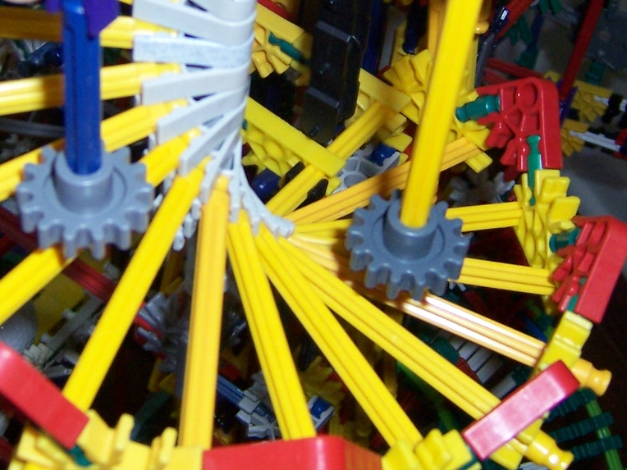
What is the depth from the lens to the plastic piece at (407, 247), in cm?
25.4
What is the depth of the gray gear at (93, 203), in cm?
22.5
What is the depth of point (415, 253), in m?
0.25
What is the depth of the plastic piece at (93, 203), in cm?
22.5
